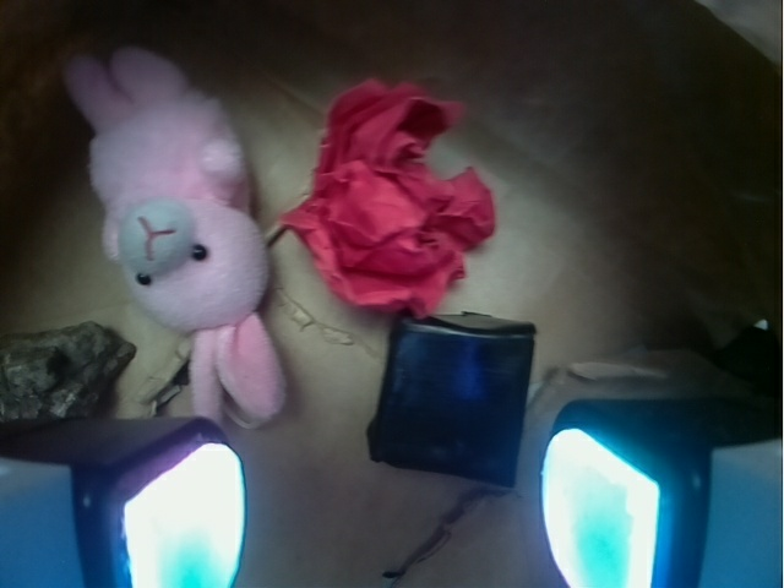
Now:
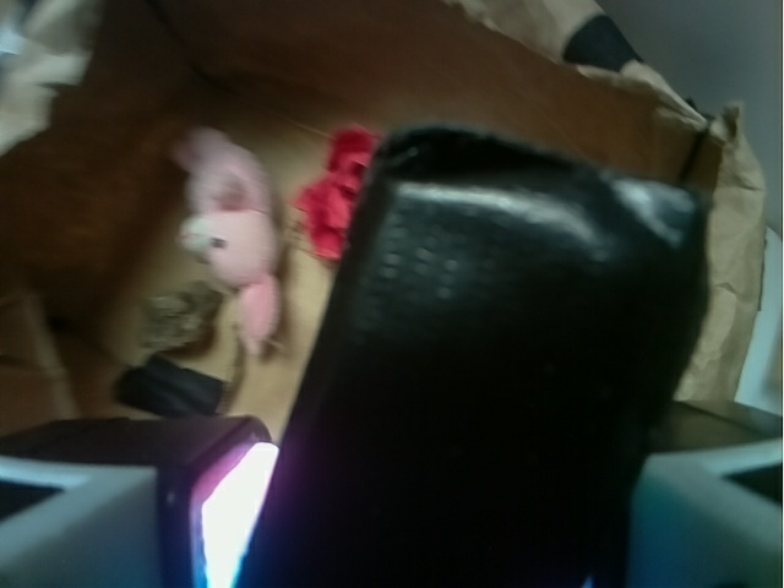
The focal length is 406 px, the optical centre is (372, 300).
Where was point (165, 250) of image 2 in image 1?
[52, 254]
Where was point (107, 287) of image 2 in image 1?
out of view
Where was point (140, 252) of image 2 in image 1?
[16, 252]
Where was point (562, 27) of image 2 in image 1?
out of view
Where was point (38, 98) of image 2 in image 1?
out of view
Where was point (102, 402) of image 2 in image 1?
out of view
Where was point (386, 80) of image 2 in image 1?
[437, 33]
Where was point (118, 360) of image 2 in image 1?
out of view
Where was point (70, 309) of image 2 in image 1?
out of view
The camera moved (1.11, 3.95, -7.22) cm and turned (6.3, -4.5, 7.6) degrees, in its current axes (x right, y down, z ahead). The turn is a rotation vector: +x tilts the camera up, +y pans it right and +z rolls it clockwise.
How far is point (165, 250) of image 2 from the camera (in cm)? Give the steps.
In image 1: (52, 254)
Lens distortion: too large to triangulate
Depth by eye ≈ 21.0 cm
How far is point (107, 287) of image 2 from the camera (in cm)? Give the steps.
In image 1: out of view, so can't triangulate
Depth by eye ≈ 20.9 cm
